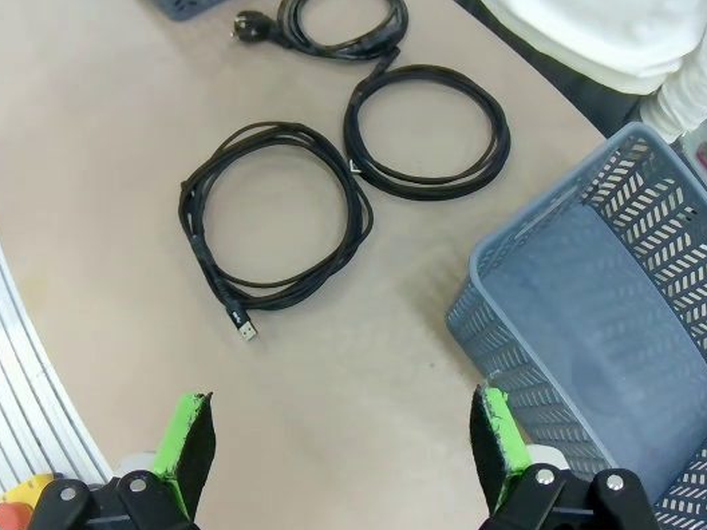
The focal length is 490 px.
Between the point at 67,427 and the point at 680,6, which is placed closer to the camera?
the point at 680,6

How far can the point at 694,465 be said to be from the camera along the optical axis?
35.4 cm

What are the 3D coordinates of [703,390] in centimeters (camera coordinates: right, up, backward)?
(35.9, -12.8, -39.1)

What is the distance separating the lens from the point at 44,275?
406 mm

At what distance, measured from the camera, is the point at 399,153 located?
0.46 metres

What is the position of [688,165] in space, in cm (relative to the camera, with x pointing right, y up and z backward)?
(90.3, 26.9, -106.1)

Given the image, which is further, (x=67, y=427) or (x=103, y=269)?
(x=67, y=427)

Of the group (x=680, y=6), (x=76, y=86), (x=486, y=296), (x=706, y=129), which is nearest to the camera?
(x=486, y=296)

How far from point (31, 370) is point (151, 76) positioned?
391 millimetres

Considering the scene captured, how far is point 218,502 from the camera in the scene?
0.35 metres

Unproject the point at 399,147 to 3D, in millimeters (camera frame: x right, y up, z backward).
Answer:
(45, 115, -464)

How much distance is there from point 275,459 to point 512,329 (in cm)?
21.6

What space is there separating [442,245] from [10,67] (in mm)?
597

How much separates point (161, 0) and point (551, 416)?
0.59 meters

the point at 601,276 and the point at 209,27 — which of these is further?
the point at 209,27

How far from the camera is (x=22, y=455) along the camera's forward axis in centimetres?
47.2

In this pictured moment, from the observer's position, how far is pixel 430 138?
46.9 cm

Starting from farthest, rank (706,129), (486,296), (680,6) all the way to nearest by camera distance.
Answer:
(706,129), (680,6), (486,296)

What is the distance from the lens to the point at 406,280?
0.42 m

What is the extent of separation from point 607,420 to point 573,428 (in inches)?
5.31

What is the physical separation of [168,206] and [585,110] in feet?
1.70

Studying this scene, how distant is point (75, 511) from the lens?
0.249 feet

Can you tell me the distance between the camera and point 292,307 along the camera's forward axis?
0.41 metres
